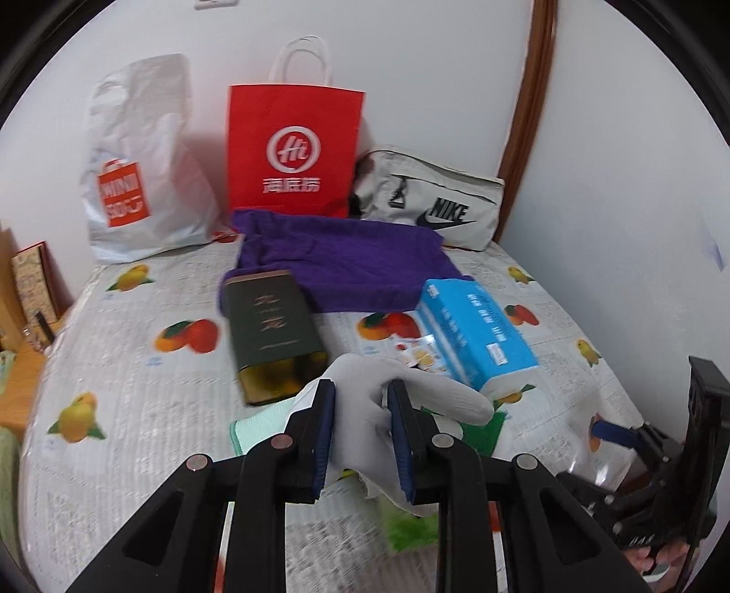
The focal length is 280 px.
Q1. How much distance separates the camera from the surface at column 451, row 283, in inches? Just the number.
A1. 13.6

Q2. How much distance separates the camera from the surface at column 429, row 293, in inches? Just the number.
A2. 13.6

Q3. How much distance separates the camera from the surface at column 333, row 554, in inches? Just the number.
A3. 6.0

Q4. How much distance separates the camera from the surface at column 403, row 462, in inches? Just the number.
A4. 3.0

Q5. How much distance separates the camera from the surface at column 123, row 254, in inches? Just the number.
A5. 13.4

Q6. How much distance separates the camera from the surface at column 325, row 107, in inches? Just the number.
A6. 14.3

